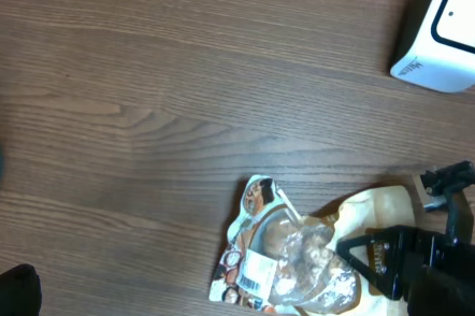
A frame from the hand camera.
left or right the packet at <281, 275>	right
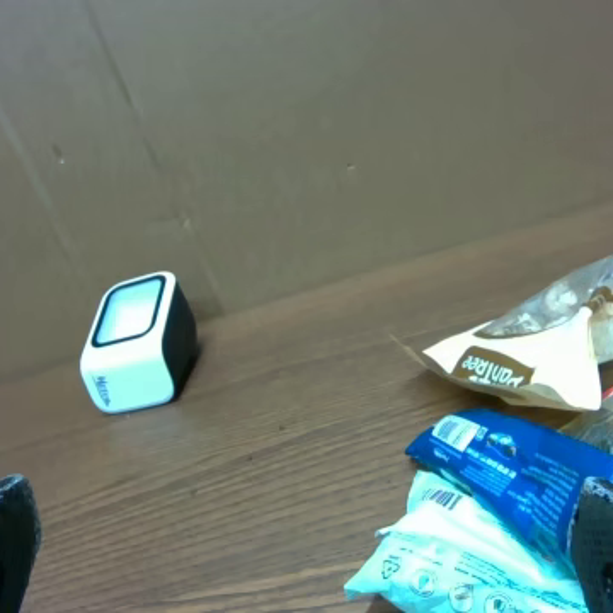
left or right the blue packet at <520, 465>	right
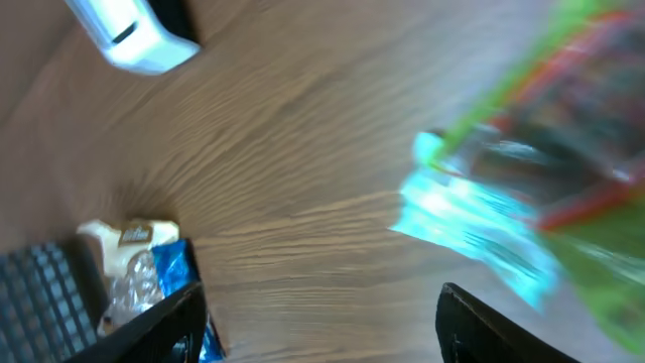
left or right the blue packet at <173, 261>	left
